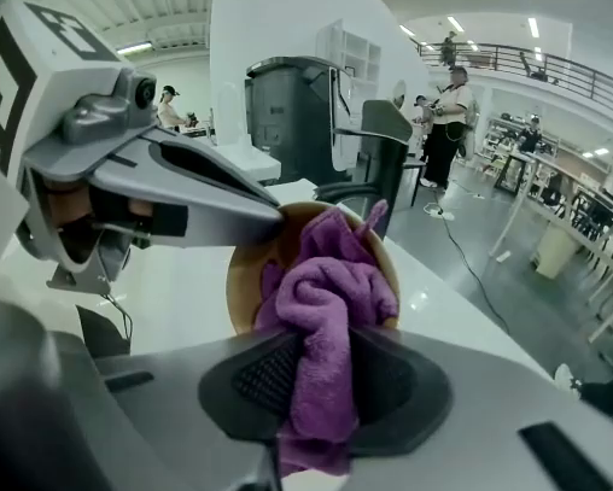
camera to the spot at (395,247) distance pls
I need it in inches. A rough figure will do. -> 11in
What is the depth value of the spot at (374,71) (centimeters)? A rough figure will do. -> 171cm
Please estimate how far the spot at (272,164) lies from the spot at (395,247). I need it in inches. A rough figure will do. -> 20in
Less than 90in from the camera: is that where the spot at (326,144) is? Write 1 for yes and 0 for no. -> 1
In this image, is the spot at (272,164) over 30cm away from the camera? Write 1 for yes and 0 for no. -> 1
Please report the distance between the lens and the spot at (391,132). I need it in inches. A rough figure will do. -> 36in
